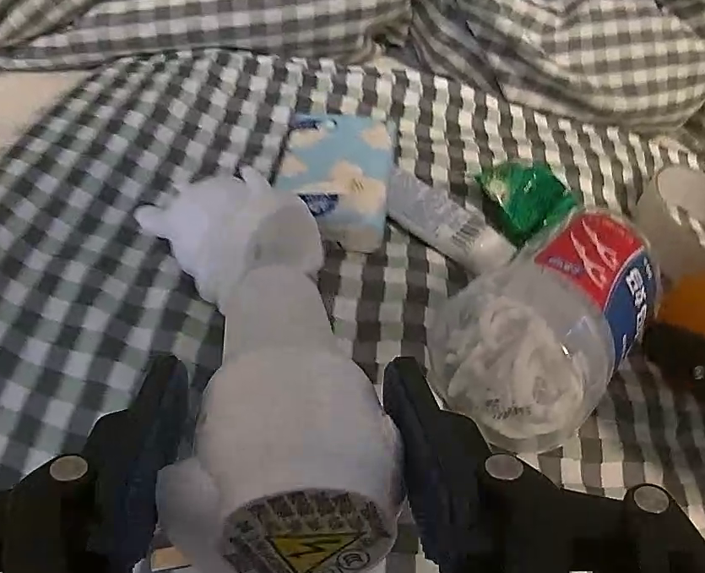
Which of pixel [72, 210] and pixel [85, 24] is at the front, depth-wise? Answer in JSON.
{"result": "pixel [72, 210]"}
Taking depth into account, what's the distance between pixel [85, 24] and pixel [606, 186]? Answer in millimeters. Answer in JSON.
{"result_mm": 342}
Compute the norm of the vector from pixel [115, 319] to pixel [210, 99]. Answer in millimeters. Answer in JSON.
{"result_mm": 153}
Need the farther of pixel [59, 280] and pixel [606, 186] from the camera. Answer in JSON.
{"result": "pixel [606, 186]"}
